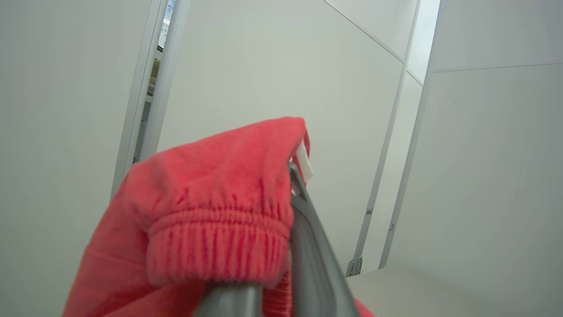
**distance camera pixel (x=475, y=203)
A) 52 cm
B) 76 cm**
B) 76 cm

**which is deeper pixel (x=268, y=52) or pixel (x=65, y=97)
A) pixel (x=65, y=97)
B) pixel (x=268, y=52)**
B) pixel (x=268, y=52)

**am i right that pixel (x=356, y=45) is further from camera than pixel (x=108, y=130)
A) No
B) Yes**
B) Yes

